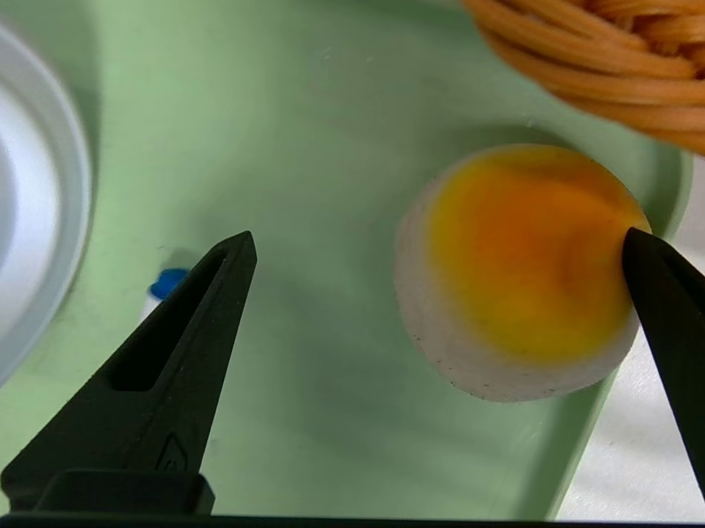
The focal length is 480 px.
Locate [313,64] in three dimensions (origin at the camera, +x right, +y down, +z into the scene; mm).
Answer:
(-12, -64, 156)

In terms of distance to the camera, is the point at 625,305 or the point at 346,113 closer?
the point at 625,305

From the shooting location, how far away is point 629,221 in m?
0.12

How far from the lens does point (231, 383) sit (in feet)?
0.55

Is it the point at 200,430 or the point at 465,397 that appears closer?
the point at 200,430

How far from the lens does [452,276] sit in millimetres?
118

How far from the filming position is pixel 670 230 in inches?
5.64

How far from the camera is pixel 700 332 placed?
0.09 m

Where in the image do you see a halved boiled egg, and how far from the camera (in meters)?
[522, 270], 0.113 meters

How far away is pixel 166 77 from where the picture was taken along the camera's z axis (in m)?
0.16

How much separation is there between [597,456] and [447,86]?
13.4 centimetres

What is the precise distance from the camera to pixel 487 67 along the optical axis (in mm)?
148

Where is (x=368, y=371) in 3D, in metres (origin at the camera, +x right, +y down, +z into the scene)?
(0.006, 0.036, 0.162)

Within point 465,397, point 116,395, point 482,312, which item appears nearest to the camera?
point 116,395

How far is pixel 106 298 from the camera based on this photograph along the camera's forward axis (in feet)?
0.56

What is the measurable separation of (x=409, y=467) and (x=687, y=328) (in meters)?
0.10

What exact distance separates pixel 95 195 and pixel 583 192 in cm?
15.4

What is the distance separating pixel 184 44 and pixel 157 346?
11.3 centimetres
